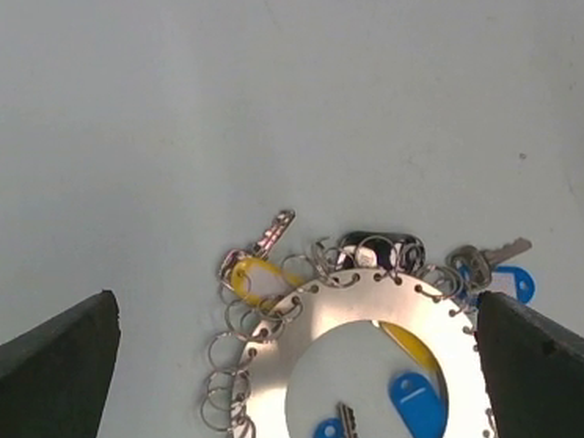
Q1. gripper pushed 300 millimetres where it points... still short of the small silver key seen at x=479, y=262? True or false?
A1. false

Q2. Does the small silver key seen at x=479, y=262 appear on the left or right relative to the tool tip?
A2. right

